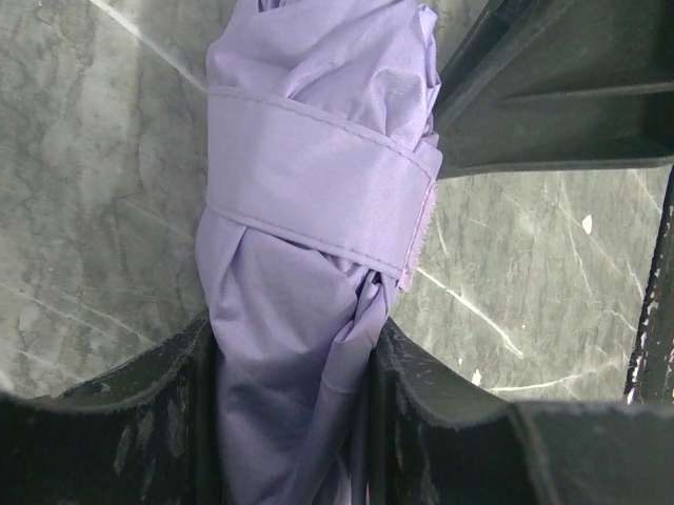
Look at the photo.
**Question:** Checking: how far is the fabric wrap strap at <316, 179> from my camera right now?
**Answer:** 102 millimeters.

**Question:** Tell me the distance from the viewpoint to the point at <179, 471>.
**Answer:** 71 millimeters.

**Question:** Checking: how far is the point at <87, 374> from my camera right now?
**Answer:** 132 millimeters.

